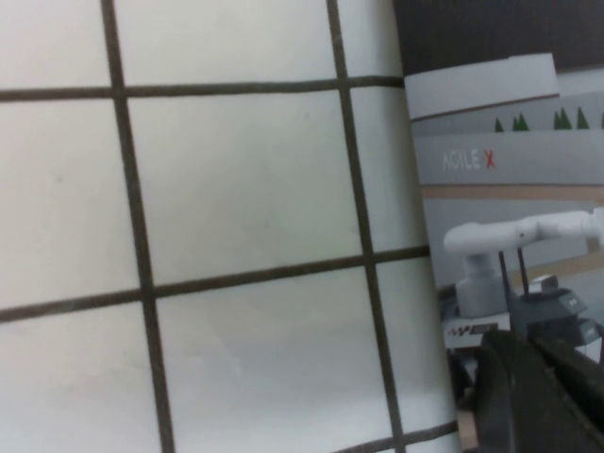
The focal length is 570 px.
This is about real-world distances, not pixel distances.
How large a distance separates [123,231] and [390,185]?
0.254ft

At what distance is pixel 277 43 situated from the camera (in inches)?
6.47

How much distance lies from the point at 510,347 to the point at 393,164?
79 mm

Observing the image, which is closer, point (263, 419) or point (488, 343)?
point (488, 343)

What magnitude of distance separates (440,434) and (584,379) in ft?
0.288

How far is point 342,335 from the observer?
16.2 centimetres

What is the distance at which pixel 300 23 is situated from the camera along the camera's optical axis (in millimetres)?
168

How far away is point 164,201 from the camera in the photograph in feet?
0.478

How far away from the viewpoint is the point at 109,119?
0.145 m

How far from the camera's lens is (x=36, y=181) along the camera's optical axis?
0.141 m

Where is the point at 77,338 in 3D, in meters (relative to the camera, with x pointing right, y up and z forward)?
(-0.053, -0.024, 0.140)

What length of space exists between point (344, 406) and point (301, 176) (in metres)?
0.067

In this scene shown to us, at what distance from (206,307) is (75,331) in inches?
1.25

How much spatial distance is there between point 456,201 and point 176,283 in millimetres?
81

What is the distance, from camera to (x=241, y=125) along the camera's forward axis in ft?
0.512

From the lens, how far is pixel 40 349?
138 mm

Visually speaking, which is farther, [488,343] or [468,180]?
[468,180]

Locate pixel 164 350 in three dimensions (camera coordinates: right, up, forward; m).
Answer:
(-0.033, -0.028, 0.143)

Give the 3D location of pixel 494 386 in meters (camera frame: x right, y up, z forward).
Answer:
(0.034, -0.025, 0.100)

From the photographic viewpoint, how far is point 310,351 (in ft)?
0.519
